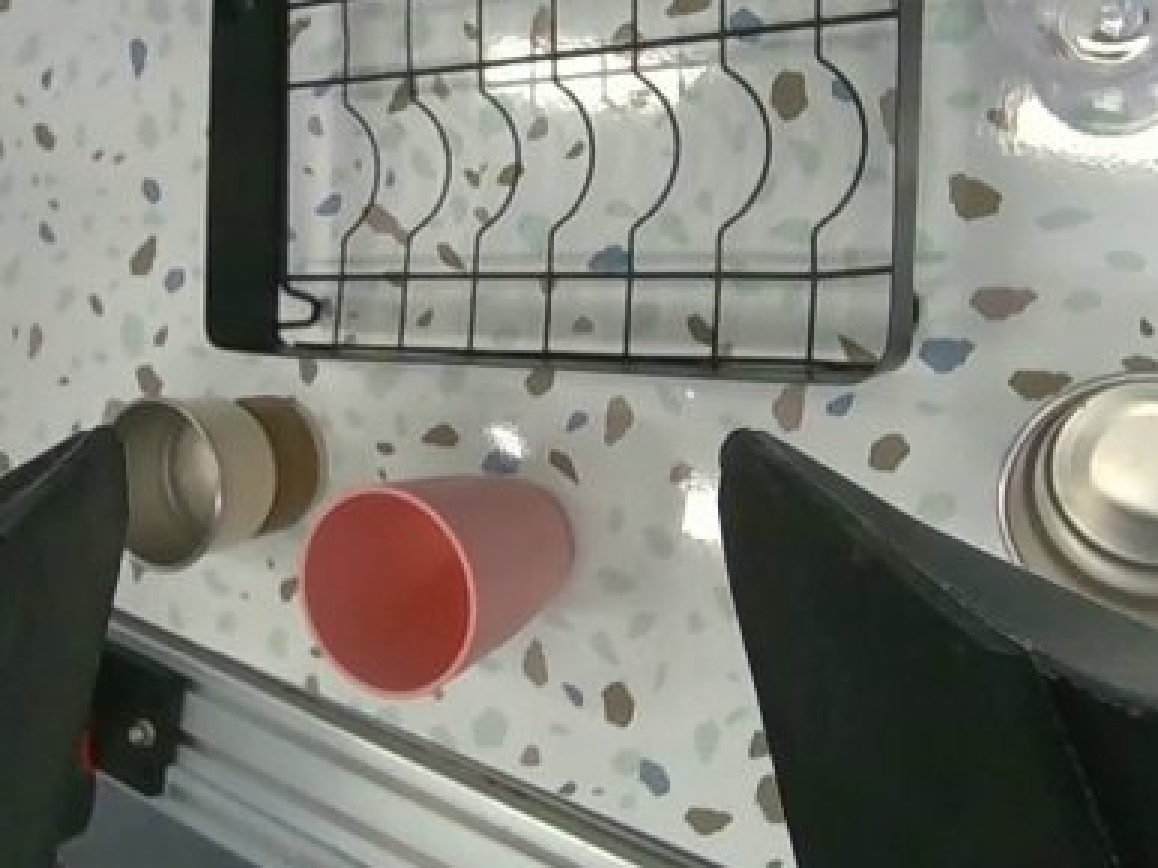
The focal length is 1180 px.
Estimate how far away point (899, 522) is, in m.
0.109
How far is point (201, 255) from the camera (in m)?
0.613
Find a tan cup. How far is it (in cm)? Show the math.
Location: (222, 471)
Edges: (211, 400), (229, 542)
Size in the image = sqrt((229 - 211)^2 + (542 - 400)^2) = 143 px
Physical size ≈ 6.3 cm
Distance = focal length * physical size / size in the image = 1180 * 6.3 / 143 = 52.0 cm
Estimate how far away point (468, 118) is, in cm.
52.7
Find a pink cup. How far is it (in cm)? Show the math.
Location: (423, 570)
Edges: (300, 586), (558, 586)
Size in the image = 558 - 300 = 258 px
Physical size ≈ 10.4 cm
Distance = focal length * physical size / size in the image = 1180 * 10.4 / 258 = 47.6 cm
